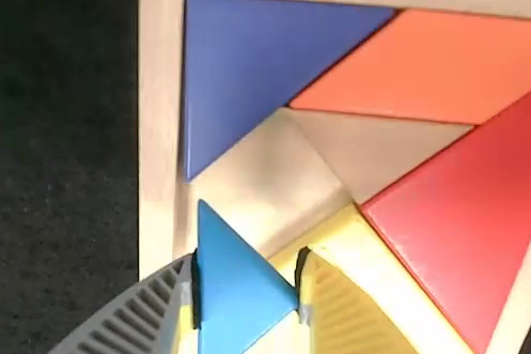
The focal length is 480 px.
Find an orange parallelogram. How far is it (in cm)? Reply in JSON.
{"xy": [454, 63], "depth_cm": 12.0}
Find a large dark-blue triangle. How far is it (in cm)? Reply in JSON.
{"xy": [251, 63], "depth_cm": 12.2}
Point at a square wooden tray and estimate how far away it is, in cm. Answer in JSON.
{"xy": [161, 106], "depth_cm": 12.7}
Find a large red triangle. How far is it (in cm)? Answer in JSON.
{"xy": [474, 232], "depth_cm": 13.8}
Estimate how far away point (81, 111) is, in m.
0.137
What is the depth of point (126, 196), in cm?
14.7
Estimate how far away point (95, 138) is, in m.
0.140
